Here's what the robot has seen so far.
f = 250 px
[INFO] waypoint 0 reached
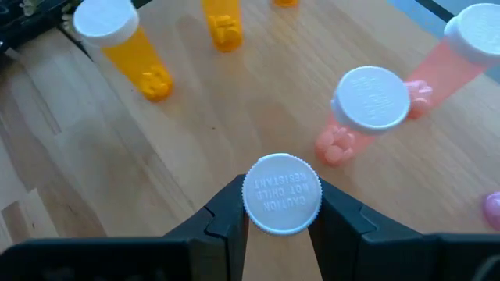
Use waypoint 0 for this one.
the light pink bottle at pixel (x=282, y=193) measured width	1.0 inches
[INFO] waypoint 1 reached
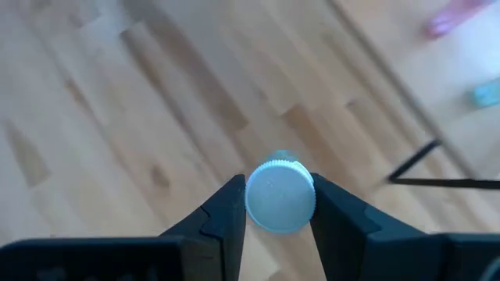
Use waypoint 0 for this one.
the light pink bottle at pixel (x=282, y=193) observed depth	3.2 inches
